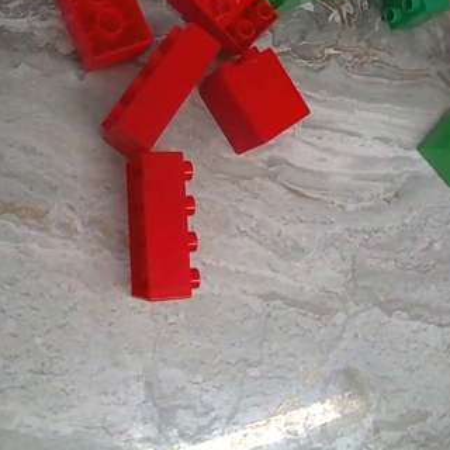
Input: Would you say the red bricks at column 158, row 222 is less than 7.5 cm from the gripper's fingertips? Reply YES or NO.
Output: NO
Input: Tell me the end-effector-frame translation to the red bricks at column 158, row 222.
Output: 1.4 cm left, 6.0 cm down and 13.1 cm forward
